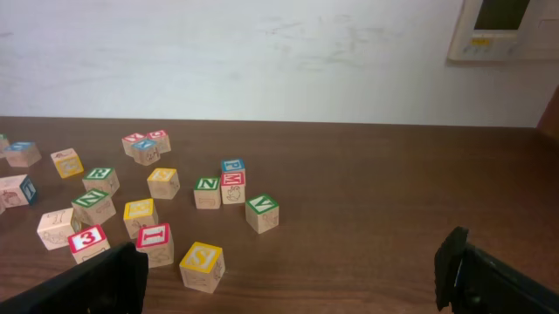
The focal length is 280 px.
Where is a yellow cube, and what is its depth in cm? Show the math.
Location: (66, 160)
Edges: (63, 151), (71, 175)
Span in pixels = √((71 - 63)² + (175 - 151)²) = 25 px
True span ≈ 3.8 cm
Depth = focal length × true span / span in pixels = 280 × 3.8 / 25 = 42.6 cm
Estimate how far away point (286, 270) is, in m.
0.289
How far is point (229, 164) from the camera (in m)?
0.408
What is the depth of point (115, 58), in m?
0.564
